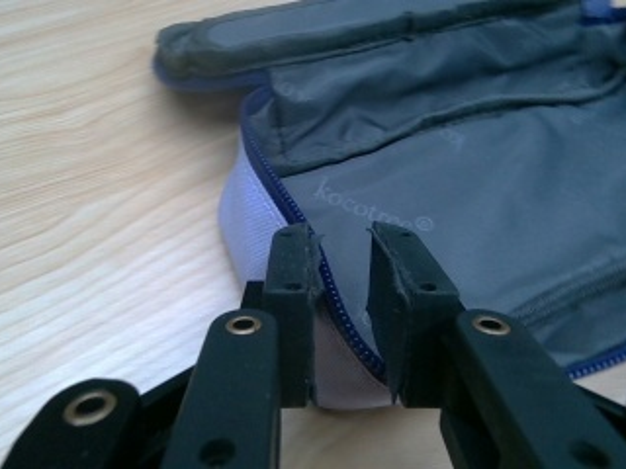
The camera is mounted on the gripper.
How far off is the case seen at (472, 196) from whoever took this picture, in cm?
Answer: 17.3 centimeters
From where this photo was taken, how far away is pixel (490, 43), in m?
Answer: 0.207 meters
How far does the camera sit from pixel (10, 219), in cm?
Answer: 15.6 centimeters
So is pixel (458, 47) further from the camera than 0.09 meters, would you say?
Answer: Yes
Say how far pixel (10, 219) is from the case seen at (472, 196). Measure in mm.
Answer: 180 millimeters
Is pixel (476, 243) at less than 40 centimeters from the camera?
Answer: Yes
